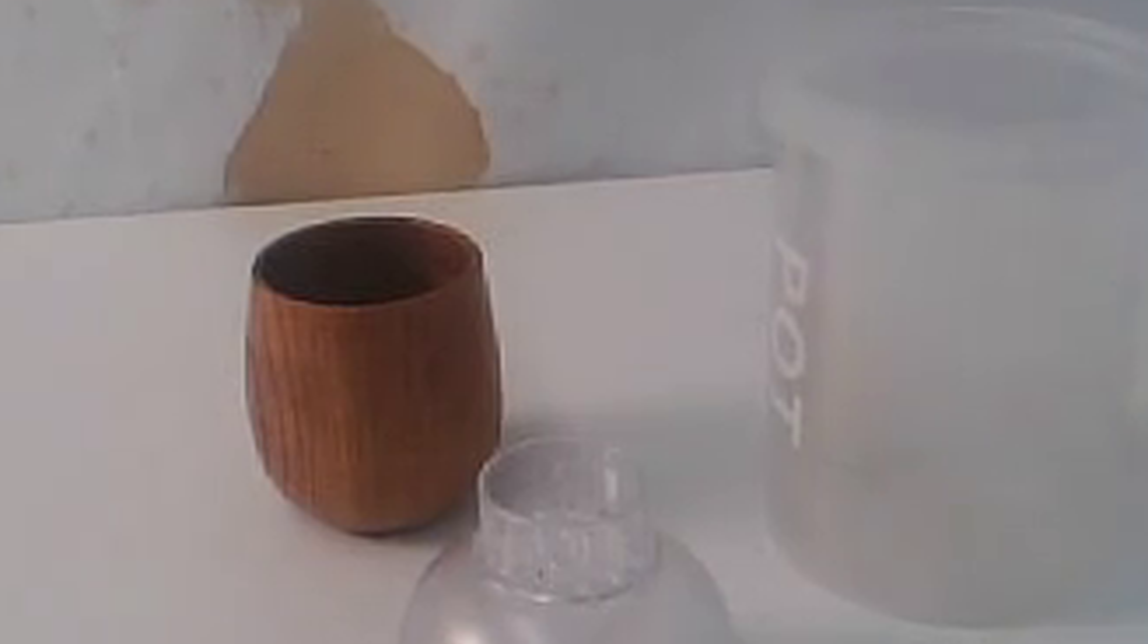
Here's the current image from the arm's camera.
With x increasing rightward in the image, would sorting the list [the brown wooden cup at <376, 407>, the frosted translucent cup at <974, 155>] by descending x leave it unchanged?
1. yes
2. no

2

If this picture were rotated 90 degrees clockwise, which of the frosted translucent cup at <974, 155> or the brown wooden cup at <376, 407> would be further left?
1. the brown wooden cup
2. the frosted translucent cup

1

